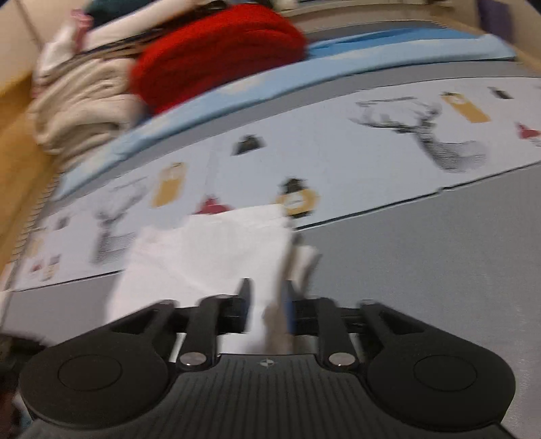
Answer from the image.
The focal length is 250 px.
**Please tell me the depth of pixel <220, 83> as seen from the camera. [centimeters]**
71.2

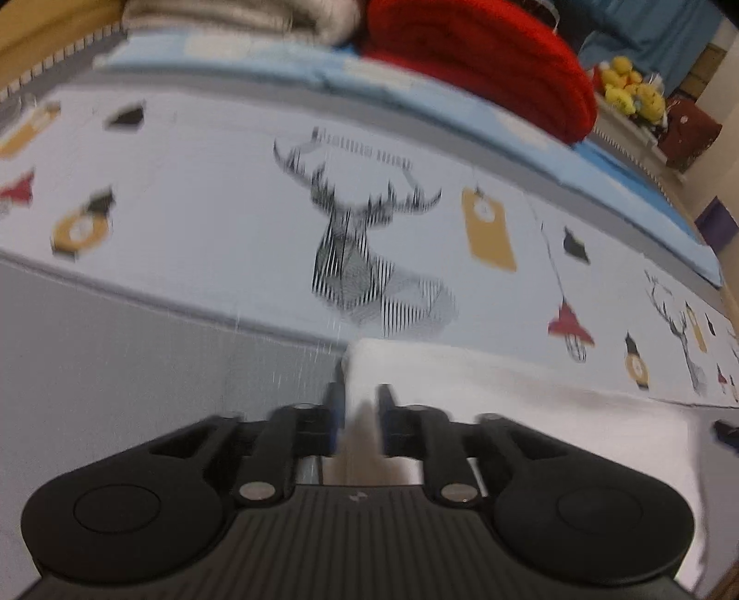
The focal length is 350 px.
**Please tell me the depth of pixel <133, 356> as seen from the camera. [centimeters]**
18.5

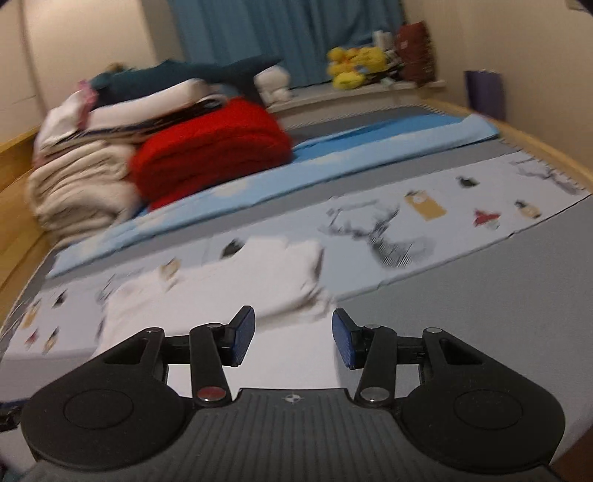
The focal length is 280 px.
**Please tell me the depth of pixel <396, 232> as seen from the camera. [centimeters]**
52.8

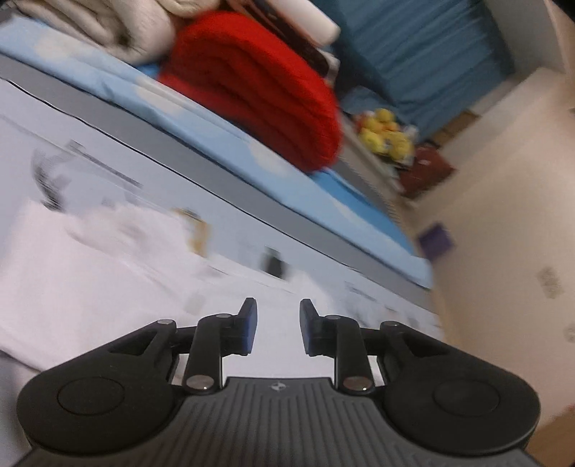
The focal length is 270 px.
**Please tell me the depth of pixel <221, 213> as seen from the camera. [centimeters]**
44.2

